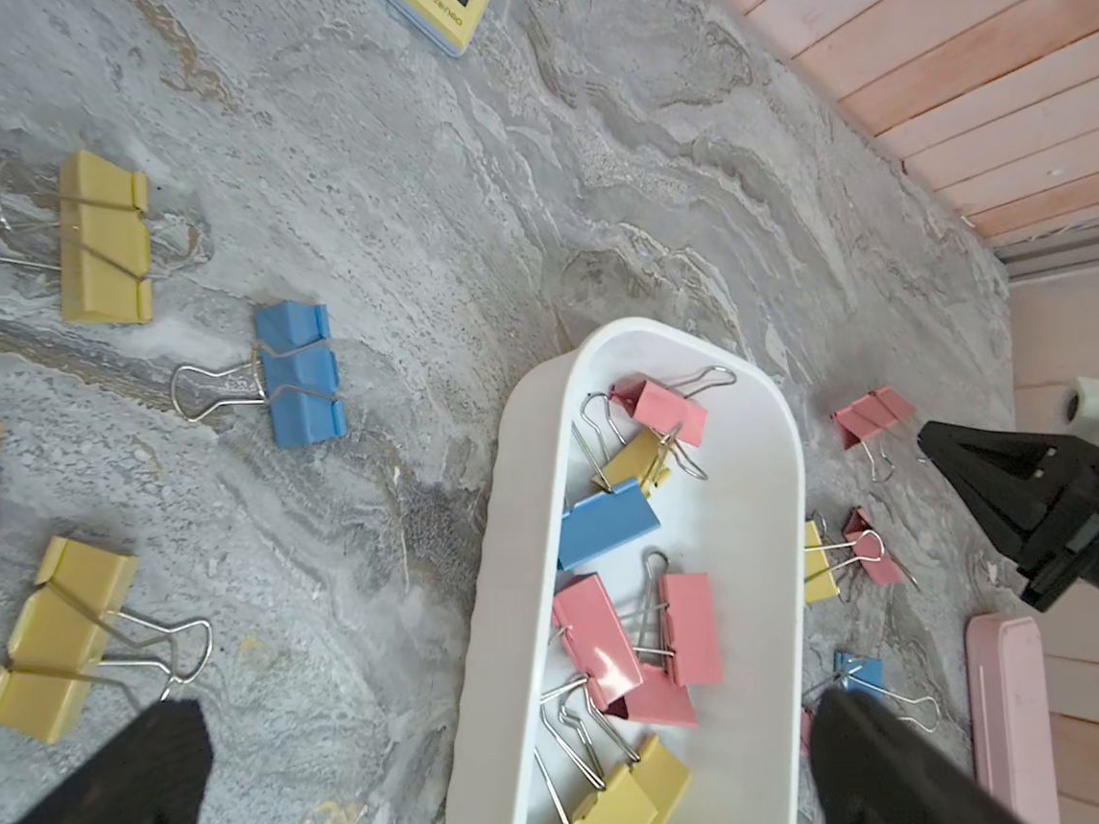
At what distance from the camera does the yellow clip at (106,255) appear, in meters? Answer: It's roughly 0.207 m from the lens.
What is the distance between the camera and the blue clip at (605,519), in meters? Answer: About 0.304 m.
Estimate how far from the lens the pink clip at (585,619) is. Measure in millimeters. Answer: Depth: 297 mm.
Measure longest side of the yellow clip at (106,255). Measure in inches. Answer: Estimated 2.0 in.
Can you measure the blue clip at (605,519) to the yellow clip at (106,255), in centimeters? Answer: Best guess: 22.5 cm.
